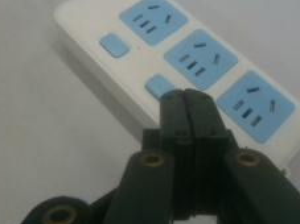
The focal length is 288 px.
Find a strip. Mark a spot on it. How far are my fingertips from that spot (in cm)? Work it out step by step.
Where the fingertips would meet: pixel (180, 110), depth ≈ 11.2 cm
Strip: pixel (97, 15), depth ≈ 18.6 cm
Ahead = object depth − fingertip depth = 18.6 − 11.2 = 7.4 cm
Right of the fingertips ≈ -4.8 cm
Down from the fingertips ≈ -5.7 cm
Straight-line distance = √(ahead² + right² + down²) = √(7.4² + (-4.8)² + (-5.7)²) = 10.5 cm
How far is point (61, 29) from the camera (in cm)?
18.4
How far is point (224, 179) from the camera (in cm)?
7.4
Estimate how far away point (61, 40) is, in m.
0.211
